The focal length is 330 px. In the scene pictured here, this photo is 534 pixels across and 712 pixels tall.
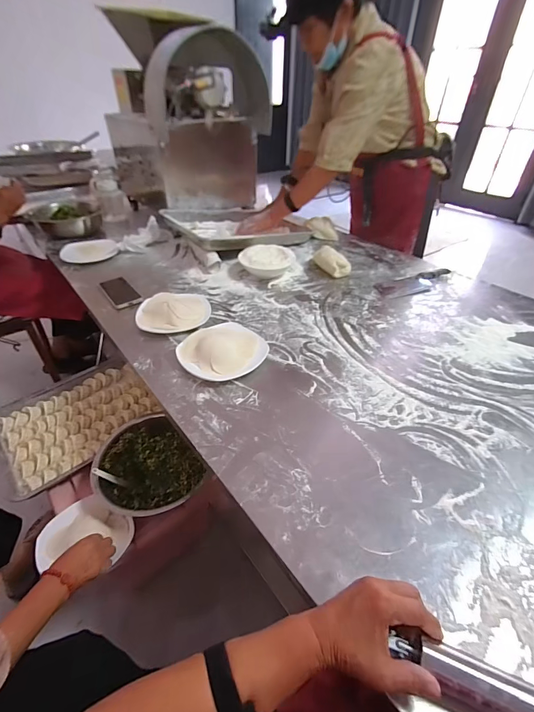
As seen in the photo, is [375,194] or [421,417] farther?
[375,194]

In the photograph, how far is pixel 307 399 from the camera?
2.088 feet

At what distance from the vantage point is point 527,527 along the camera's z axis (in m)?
0.45

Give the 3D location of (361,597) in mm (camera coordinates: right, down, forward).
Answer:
(97, 249, 343)

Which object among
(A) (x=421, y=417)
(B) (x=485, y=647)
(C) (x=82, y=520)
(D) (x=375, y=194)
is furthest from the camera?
(D) (x=375, y=194)

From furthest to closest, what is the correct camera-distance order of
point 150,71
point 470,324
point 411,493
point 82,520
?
point 150,71 → point 470,324 → point 82,520 → point 411,493

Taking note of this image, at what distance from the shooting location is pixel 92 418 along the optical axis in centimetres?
97.0

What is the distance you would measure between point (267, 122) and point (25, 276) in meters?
1.02

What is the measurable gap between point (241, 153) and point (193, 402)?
104.6 centimetres

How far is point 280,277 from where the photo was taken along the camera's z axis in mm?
1038

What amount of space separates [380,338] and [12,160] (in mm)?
1751

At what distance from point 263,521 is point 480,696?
0.878ft

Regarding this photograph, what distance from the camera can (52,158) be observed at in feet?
5.19

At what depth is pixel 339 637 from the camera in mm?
326

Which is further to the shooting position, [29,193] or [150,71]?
[29,193]

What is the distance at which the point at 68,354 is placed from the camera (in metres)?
1.50

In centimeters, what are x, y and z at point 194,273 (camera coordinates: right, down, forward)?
(-22.5, -25.9, 103.7)

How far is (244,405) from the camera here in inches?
24.65

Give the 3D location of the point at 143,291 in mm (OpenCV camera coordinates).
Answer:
(-358, -186, 961)

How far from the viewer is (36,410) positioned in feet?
3.23

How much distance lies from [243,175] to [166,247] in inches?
17.02

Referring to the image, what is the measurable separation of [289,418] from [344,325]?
333mm

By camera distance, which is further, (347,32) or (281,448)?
(347,32)
